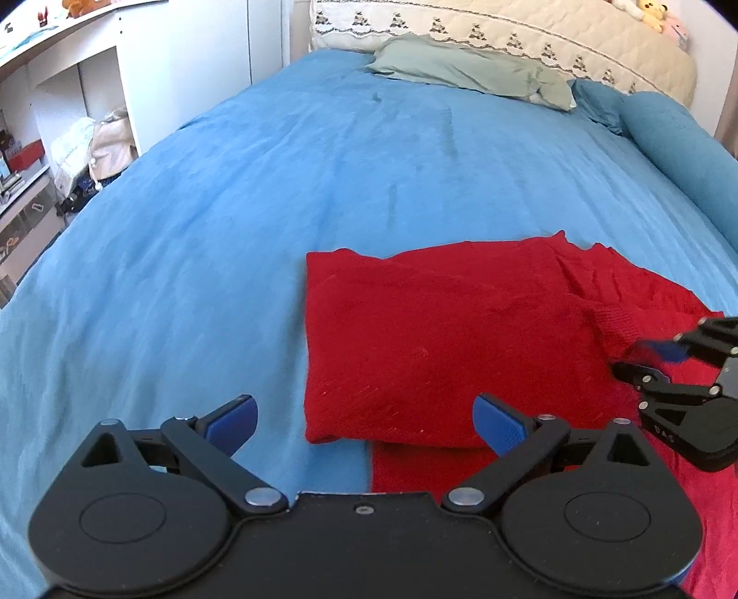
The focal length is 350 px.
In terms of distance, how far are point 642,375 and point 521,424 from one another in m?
0.181

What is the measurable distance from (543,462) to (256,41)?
134.9cm

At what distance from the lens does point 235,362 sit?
208 millimetres

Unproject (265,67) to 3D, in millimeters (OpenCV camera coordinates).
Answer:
(-388, -941, 990)

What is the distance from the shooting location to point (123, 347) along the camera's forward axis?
0.204 m

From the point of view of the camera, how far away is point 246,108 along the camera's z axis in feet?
1.667

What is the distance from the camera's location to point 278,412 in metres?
0.189

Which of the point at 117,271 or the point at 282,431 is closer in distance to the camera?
the point at 282,431

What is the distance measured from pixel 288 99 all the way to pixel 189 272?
1.609ft

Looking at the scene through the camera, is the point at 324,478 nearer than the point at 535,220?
Yes

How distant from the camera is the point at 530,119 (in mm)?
651

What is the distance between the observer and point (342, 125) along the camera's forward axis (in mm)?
479

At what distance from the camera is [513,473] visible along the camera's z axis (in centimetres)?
6.6

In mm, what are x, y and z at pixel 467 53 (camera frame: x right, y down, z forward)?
(302, -801, 771)

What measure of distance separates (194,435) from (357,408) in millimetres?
115

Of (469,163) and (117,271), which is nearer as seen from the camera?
(117,271)

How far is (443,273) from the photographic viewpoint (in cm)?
26.7

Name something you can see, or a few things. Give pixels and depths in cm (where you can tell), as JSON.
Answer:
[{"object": "blue bolster", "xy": [682, 152]}, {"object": "green pillow", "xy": [470, 69], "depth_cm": 75.7}, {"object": "red knit sweater", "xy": [438, 332], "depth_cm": 22.6}, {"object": "blue bed cover", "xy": [276, 184], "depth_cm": 34.8}, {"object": "cream quilted headboard", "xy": [507, 32]}]
